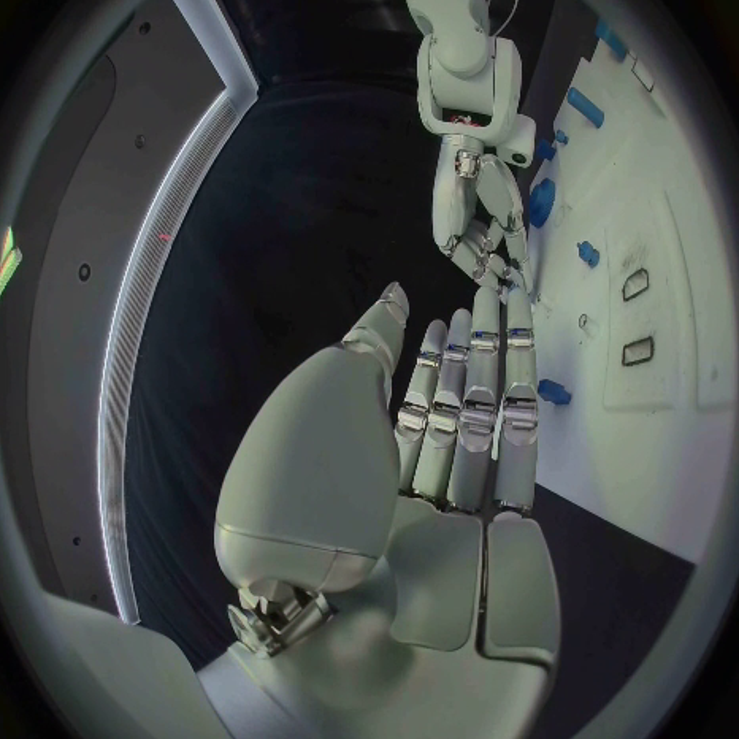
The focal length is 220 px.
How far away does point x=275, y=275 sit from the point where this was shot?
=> 66.2 cm.
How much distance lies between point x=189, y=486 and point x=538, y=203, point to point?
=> 119.3 cm.
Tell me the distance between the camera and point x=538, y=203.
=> 20.8 cm.
